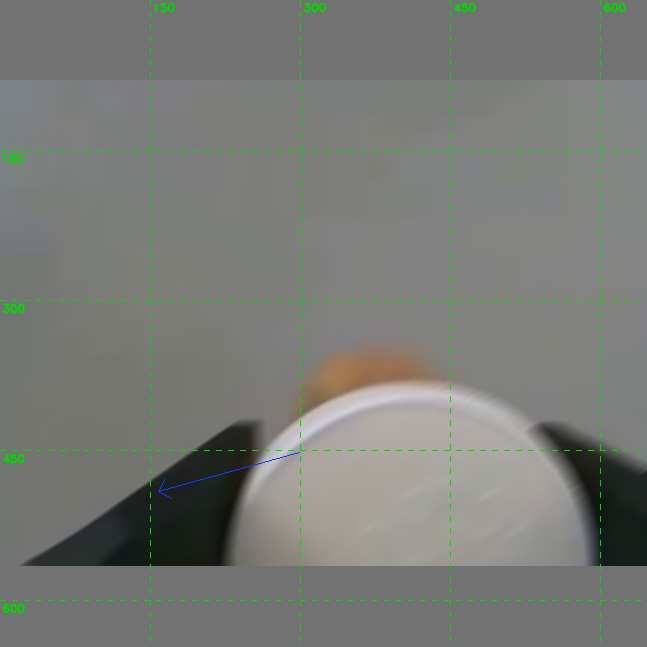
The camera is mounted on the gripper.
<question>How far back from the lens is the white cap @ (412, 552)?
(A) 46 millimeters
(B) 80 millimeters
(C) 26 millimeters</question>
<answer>(B) 80 millimeters</answer>
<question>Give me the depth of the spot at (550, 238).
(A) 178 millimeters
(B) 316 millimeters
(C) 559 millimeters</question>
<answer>(B) 316 millimeters</answer>
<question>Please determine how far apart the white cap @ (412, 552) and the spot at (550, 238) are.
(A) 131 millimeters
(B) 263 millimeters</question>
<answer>(B) 263 millimeters</answer>
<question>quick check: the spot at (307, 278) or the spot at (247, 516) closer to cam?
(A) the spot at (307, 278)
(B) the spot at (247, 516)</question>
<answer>(B) the spot at (247, 516)</answer>
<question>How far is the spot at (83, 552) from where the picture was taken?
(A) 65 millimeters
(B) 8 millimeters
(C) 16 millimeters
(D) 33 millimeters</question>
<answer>(A) 65 millimeters</answer>
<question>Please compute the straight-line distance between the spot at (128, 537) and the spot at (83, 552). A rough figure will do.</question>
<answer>4 millimeters</answer>
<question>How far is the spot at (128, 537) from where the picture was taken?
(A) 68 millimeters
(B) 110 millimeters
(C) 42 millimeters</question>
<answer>(A) 68 millimeters</answer>
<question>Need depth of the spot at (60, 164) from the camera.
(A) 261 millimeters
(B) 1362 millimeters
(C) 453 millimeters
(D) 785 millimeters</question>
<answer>(A) 261 millimeters</answer>
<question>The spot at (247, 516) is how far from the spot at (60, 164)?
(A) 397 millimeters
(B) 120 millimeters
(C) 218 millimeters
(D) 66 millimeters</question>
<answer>(C) 218 millimeters</answer>
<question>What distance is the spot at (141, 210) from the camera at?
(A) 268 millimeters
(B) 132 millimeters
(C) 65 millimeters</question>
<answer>(A) 268 millimeters</answer>
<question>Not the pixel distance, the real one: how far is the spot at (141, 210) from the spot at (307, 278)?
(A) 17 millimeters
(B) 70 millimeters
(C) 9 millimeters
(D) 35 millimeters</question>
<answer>(B) 70 millimeters</answer>
